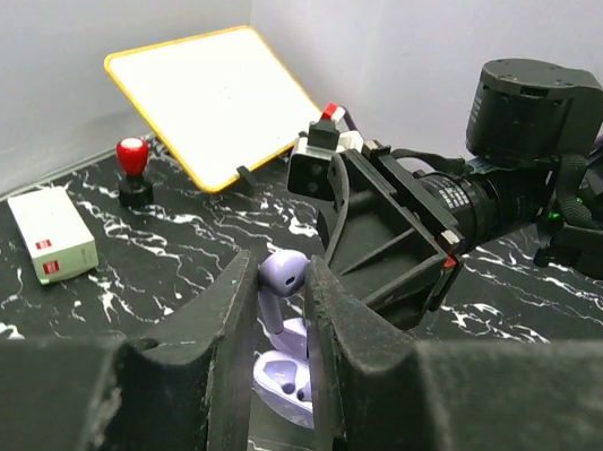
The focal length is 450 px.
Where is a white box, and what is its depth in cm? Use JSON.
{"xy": [59, 241], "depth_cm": 41.4}
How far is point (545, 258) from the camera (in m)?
0.289
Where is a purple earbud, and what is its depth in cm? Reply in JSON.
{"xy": [283, 270], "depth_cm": 14.1}
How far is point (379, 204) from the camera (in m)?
0.263
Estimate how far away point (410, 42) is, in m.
0.649
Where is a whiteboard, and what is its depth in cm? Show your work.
Location: (217, 97)
Endpoints: (174, 41), (267, 160)
Span in pixels = √((267 - 174)² + (160 - 41)²) = 151 px
True span ≈ 21.0 cm
Depth = focal length · true span / span in pixels = 450 · 21.0 / 151 = 62.6 cm
